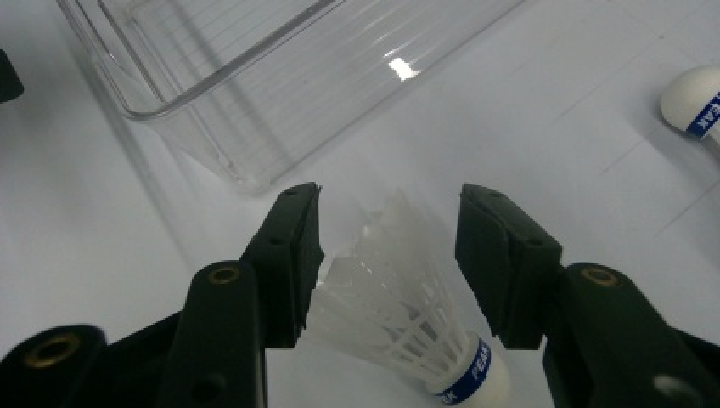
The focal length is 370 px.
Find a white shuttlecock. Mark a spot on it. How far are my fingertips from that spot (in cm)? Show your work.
Where the fingertips would meet: pixel (388, 225), depth ≈ 11.2 cm
White shuttlecock: pixel (691, 96), depth ≈ 14.1 cm
Forward = object depth - fingertip depth = 14.1 - 11.2 = 2.9 cm
Right of the fingertips ≈ 11.9 cm
Down from the fingertips ≈ -4.8 cm
Distance = sqrt(forward^2 + right^2 + down^2) = sqrt(2.9^2 + 11.9^2 + (-4.8)^2) = 13.2 cm
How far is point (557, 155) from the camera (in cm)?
16.2
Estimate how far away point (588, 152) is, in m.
0.160
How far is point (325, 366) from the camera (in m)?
0.151
